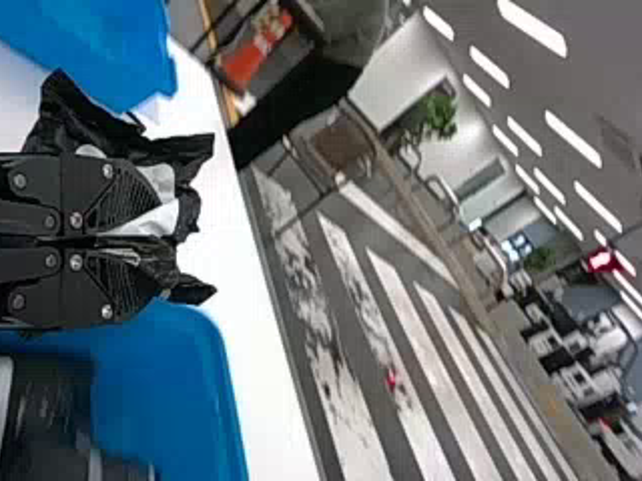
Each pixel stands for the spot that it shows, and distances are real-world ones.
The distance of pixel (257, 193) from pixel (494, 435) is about 2.68 meters.
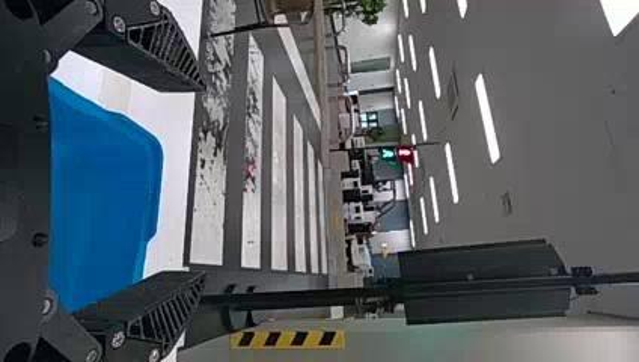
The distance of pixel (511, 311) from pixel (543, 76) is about 2.37 meters.
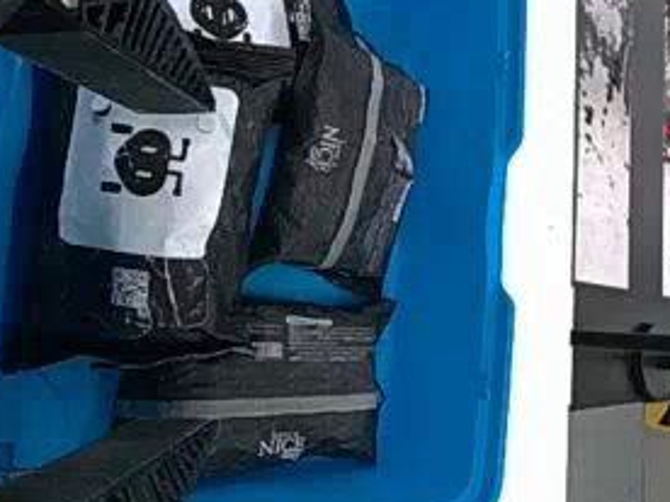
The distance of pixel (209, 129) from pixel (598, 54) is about 2.15 meters.
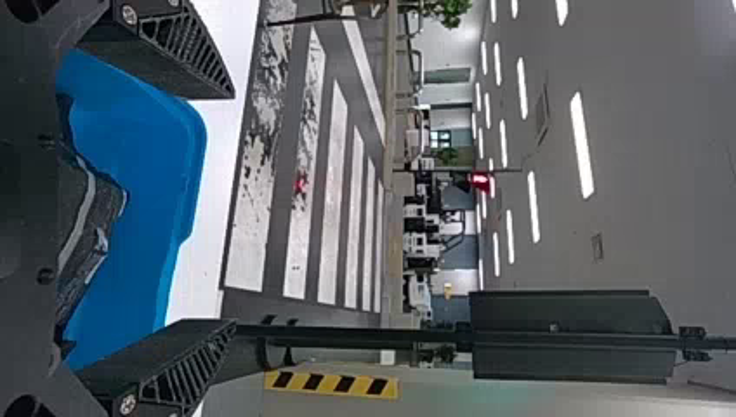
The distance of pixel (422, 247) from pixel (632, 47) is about 4.41 meters.
